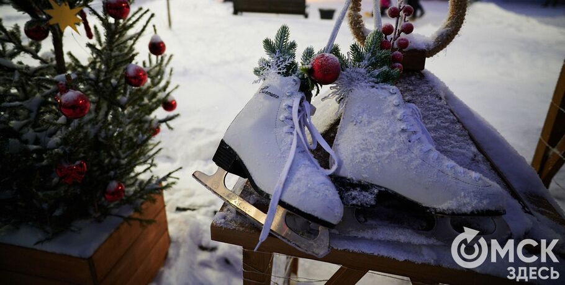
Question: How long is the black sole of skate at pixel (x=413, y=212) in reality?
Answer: 25.9 cm

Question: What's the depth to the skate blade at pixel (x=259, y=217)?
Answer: 56.6 cm

